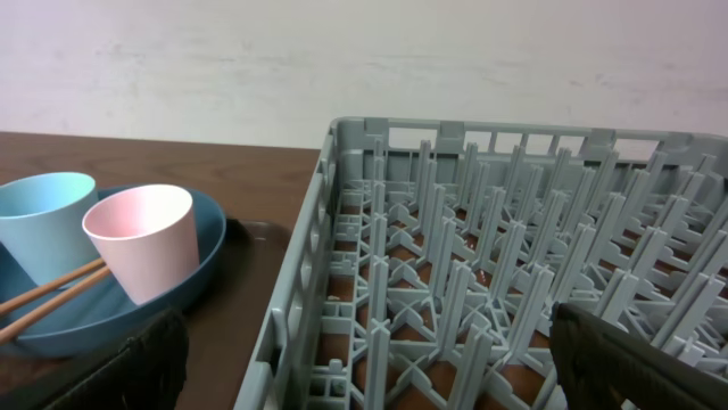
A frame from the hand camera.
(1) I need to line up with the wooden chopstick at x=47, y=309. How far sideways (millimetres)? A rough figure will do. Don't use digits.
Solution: left: two hundred thirteen millimetres
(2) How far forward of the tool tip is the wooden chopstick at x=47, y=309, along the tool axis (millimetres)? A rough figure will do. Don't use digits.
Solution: one hundred twenty-two millimetres
